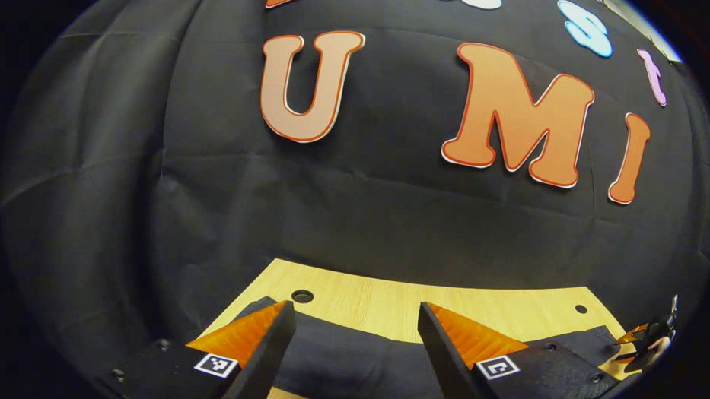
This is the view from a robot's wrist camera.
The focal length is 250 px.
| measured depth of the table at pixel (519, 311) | 0.510 m |
